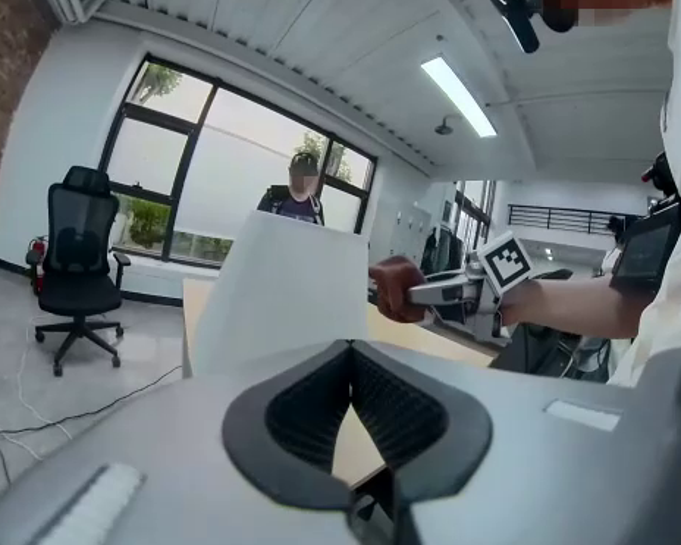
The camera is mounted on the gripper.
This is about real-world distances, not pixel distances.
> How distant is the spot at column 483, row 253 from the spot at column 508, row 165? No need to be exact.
The distance is about 3.8 m.
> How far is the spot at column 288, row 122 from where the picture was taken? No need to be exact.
The camera is 2.4 m from the spot at column 288, row 122.
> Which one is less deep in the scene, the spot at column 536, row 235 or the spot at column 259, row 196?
The spot at column 259, row 196 is the nearer one.
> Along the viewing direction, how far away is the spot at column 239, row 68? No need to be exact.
That's 1.7 m.
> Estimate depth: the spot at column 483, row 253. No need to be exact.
Somewhere near 0.3 m.
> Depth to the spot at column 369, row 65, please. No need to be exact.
About 1.6 m from the camera.
